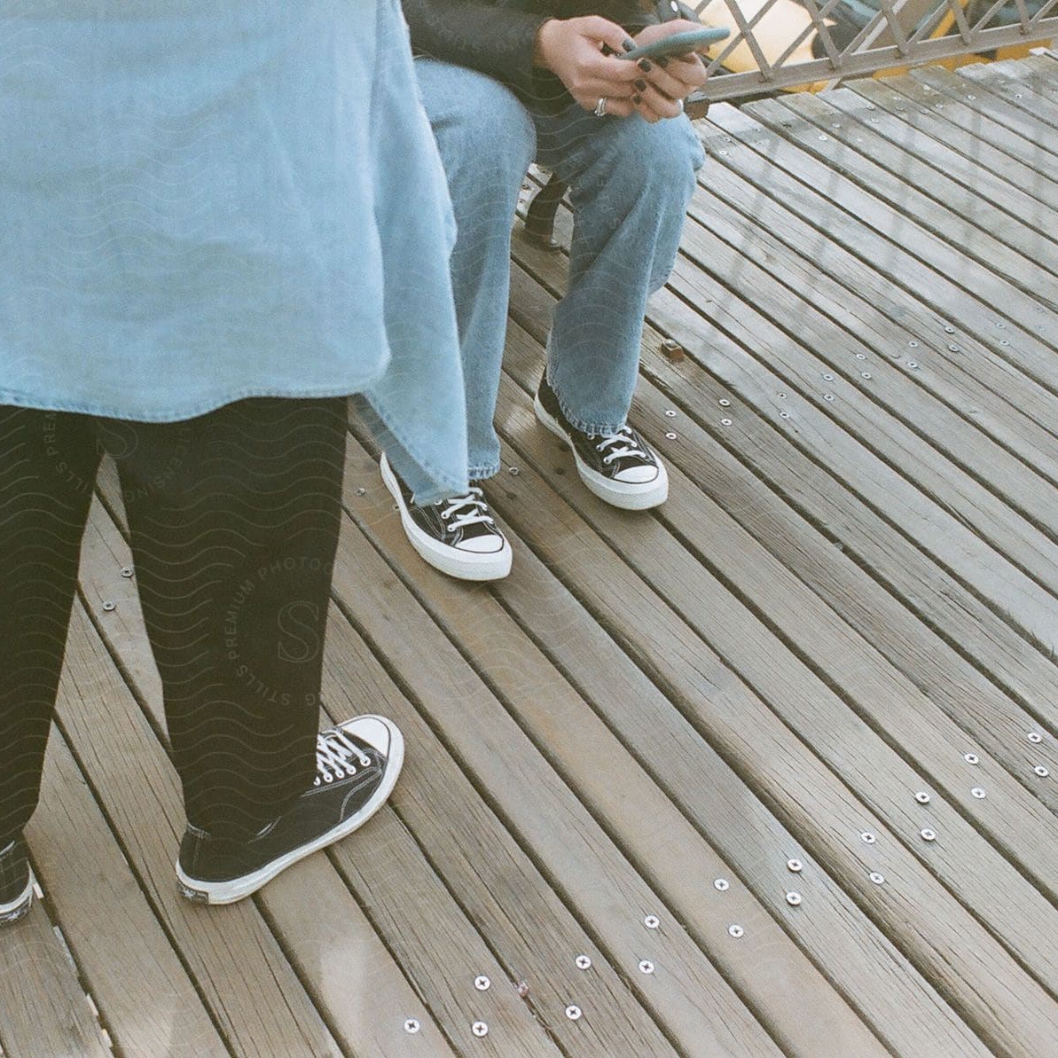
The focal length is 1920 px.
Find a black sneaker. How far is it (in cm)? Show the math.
Location: (304, 824)
Endpoints: (189, 898), (403, 736)
Span in pixels = √((403 - 189)² + (898 - 736)²) = 268 px
Actual span ≈ 28.8 cm
Depth = focal length × actual span / span in pixels = 1920 × 28.8 / 268 = 206.3 cm
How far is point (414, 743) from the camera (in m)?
2.20
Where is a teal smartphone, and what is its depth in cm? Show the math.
Location: (679, 43)
Endpoints: (618, 56), (730, 31)
Span in pixels = √((730 - 618)² + (56 - 31)²) = 115 px
Actual span ≈ 12.9 cm
Depth = focal length × actual span / span in pixels = 1920 × 12.9 / 115 = 215.4 cm
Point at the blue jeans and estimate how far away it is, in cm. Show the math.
Location: (604, 239)
Endpoints: (544, 101), (578, 427)
Span in pixels = √((578 - 544)² + (427 - 101)²) = 328 px
Actual span ≈ 40.6 cm
Depth = focal length × actual span / span in pixels = 1920 × 40.6 / 328 = 237.7 cm
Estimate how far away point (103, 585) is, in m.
2.35
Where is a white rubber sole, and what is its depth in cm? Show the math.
Location: (301, 850)
Endpoints: (195, 902), (403, 768)
Span in pixels = √((403 - 195)² + (902 - 768)²) = 247 px
Actual span ≈ 25.7 cm
Depth = focal length × actual span / span in pixels = 1920 × 25.7 / 247 = 199.8 cm
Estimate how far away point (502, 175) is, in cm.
229.5
